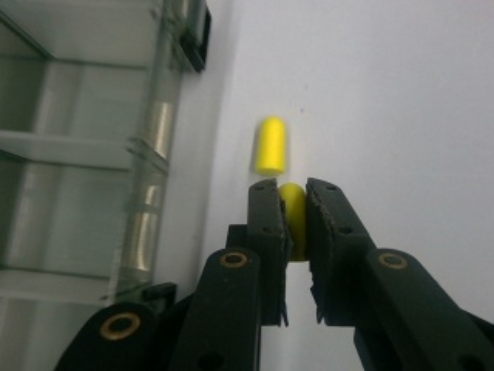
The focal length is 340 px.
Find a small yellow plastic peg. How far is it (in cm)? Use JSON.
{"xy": [290, 190], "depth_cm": 9.3}
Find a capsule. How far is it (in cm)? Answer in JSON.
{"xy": [270, 158], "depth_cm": 13.7}
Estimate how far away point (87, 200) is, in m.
0.14
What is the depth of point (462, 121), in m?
0.15
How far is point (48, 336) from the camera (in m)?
0.14
